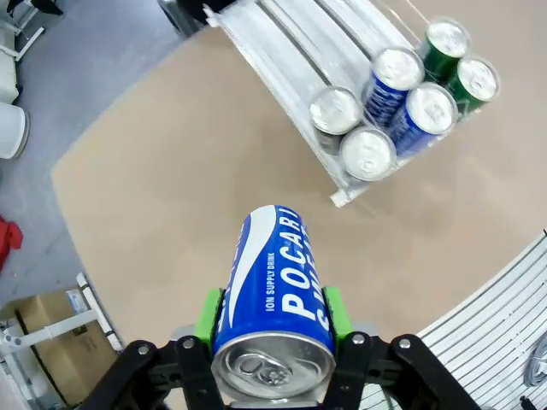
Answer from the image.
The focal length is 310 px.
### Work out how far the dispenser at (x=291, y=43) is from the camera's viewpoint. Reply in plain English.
The dispenser at (x=291, y=43) is at a depth of 42.2 cm.

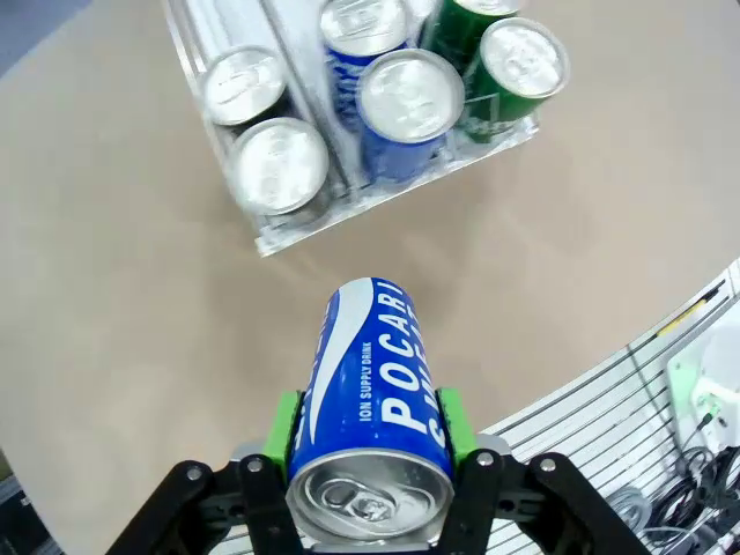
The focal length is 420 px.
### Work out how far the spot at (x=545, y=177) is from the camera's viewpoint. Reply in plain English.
The spot at (x=545, y=177) is at a depth of 34.4 cm.

